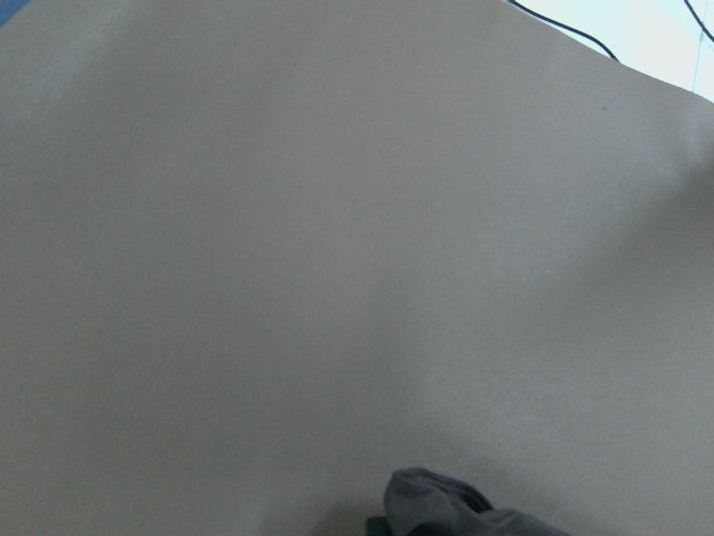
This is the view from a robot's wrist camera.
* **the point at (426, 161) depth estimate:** 25.3 centimetres
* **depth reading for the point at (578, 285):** 24.5 centimetres
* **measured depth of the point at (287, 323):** 20.7 centimetres
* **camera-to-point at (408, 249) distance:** 23.2 centimetres
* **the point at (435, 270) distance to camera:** 23.1 centimetres
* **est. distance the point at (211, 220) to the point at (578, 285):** 17.0 centimetres
